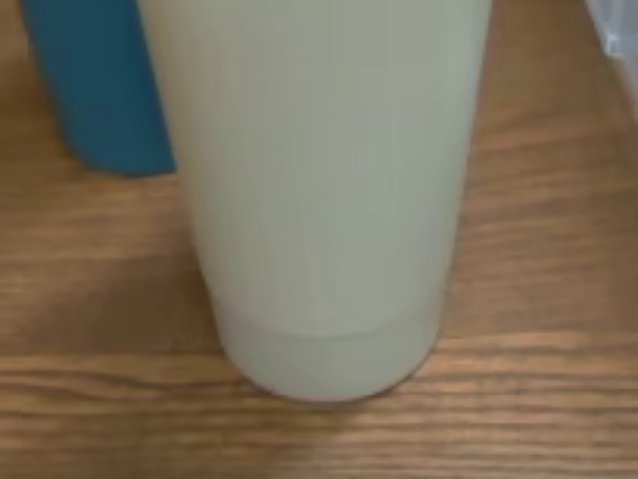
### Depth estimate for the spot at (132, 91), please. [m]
0.345 m.

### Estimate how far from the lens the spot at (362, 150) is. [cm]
22.5 cm.

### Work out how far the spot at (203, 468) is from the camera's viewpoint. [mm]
282 mm.

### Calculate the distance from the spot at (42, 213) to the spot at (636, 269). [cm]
20.3 cm.

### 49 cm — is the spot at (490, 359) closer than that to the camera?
Yep.

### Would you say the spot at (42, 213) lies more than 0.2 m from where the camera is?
Yep.

